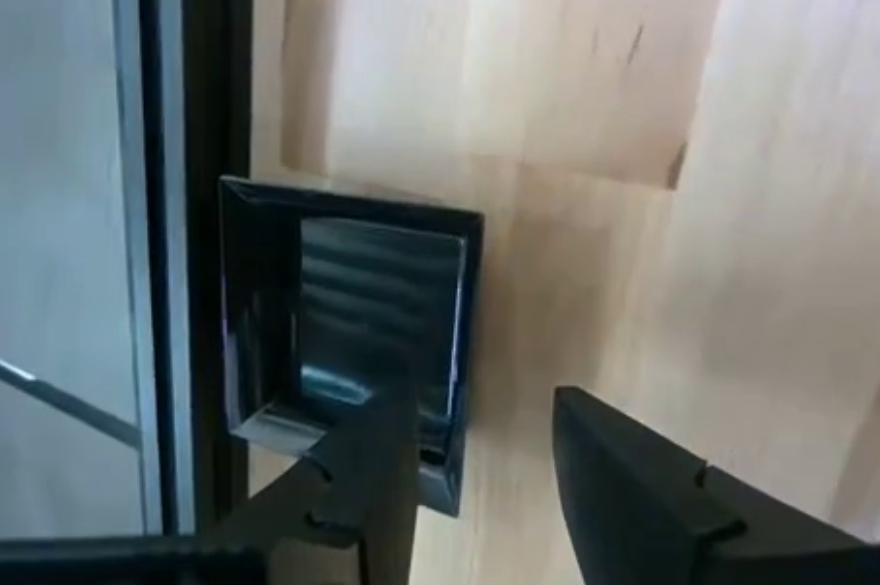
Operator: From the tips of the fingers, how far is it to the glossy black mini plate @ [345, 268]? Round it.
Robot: 4 cm.
